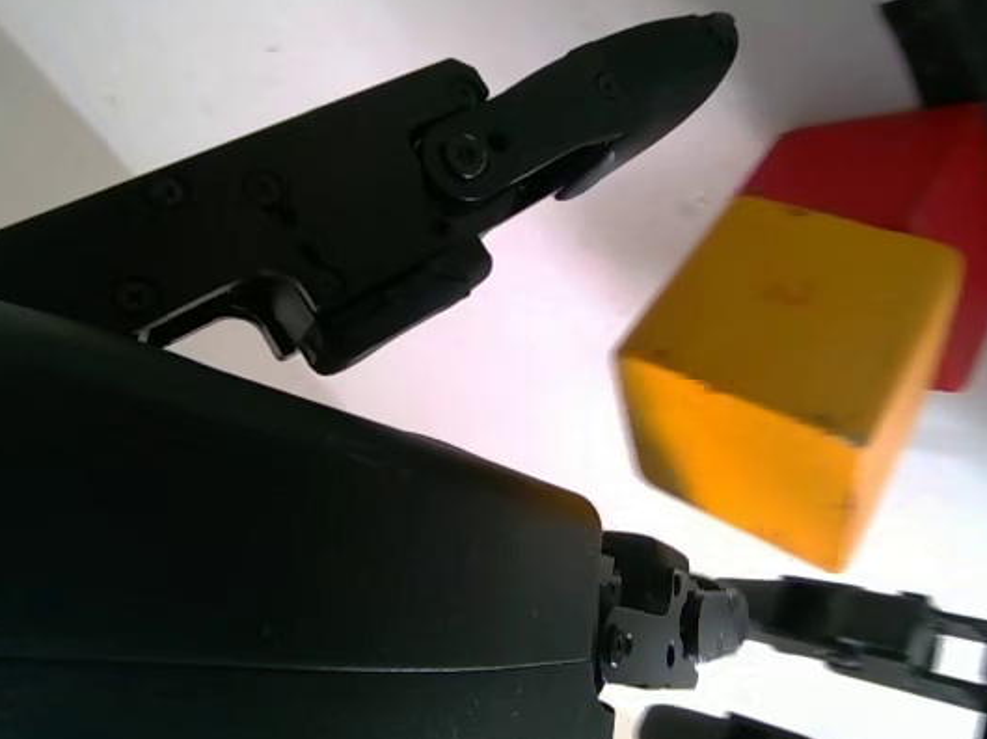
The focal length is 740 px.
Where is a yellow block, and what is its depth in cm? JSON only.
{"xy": [779, 365], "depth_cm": 12.7}
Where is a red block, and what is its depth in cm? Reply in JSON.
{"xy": [907, 172], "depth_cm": 15.0}
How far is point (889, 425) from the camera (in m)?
0.12
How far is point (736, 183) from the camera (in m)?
0.22
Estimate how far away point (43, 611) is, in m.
0.05
